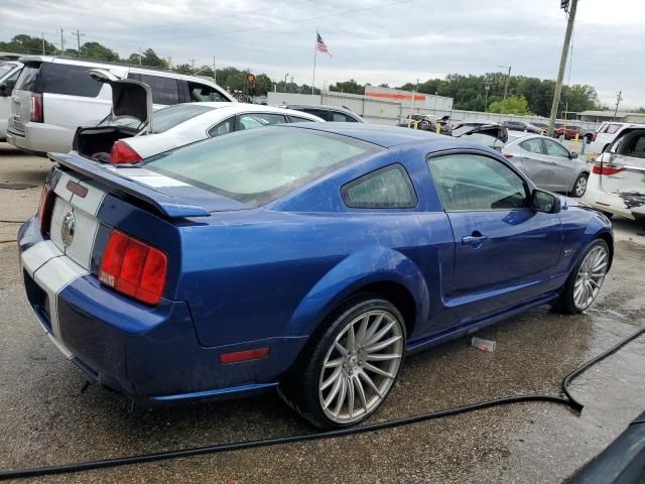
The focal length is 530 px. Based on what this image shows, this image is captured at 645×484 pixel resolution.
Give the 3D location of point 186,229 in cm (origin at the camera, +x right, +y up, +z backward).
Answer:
(-52, 5, -204)

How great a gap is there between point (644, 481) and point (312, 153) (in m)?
2.04

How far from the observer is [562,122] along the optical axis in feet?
219

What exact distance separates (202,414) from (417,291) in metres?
1.28

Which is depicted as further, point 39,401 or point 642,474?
point 39,401

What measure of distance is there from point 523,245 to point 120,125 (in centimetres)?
434

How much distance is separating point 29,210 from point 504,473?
20.4 feet

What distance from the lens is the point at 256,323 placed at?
2193 millimetres

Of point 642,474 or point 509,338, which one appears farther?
point 509,338

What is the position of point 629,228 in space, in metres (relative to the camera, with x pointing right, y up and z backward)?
(5.24, 0.23, -9.12)

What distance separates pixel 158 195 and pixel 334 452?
4.65 feet

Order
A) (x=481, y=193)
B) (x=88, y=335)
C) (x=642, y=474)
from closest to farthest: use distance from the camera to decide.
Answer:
(x=642, y=474) < (x=88, y=335) < (x=481, y=193)

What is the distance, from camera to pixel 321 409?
8.32 ft

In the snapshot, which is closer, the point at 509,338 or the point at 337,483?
the point at 337,483

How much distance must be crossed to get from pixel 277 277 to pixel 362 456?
970mm

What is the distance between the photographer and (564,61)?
837 inches

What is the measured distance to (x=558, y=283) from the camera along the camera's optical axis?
14.0ft

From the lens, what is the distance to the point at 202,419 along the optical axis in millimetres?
2660

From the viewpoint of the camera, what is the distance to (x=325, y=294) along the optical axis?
236 centimetres

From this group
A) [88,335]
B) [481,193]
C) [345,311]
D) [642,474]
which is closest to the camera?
[642,474]

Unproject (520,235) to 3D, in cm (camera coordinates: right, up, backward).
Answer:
(132, 4, -354)

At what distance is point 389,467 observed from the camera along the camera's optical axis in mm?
2422

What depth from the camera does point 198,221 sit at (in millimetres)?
2104
